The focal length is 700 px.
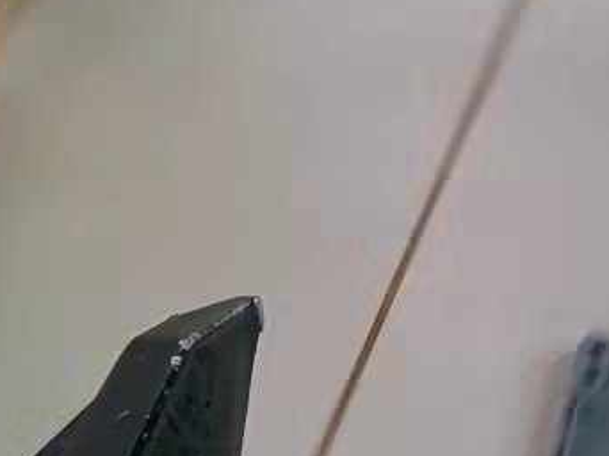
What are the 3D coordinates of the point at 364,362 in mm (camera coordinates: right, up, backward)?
(19, -42, -217)

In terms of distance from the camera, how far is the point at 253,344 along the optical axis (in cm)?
10.3

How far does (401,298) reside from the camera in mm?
222

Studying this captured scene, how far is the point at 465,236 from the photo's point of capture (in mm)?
224

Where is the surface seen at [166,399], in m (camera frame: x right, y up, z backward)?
(-0.013, -0.017, -0.070)

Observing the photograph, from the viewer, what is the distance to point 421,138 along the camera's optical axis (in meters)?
0.244

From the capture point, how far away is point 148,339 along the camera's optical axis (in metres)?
0.081

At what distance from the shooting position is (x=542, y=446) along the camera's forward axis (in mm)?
190

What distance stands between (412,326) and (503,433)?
4.3cm

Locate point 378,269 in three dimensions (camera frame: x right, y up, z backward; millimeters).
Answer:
(24, -14, -228)

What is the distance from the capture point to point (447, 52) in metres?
0.254

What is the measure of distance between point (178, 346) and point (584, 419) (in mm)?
150

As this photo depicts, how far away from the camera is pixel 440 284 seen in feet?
0.722

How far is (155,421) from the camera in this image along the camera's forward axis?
0.068 m

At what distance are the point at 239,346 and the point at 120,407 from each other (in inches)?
1.02

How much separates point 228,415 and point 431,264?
0.478 ft
